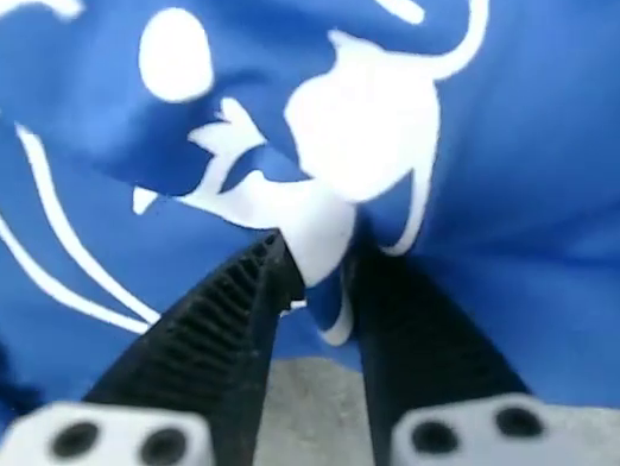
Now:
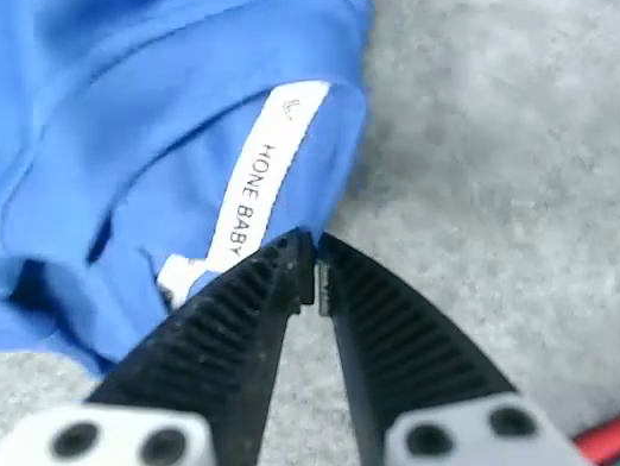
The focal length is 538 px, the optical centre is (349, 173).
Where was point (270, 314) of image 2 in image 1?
on the gripper
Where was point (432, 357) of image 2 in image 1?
on the gripper
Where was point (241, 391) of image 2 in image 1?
on the gripper
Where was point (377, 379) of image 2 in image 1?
on the gripper
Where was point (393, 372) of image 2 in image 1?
on the gripper
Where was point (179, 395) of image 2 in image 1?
on the gripper
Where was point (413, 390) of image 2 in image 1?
on the gripper
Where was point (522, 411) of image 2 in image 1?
on the gripper
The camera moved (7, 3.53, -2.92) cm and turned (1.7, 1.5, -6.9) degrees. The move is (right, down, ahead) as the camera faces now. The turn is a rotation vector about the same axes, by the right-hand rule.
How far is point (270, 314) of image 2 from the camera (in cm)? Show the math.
Match in image 1: it moves with the camera, so can't triangulate
Depth by eye ≈ 10.6 cm
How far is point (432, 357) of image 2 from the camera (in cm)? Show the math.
Match in image 1: it moves with the camera, so can't triangulate
Depth by eye ≈ 9.1 cm
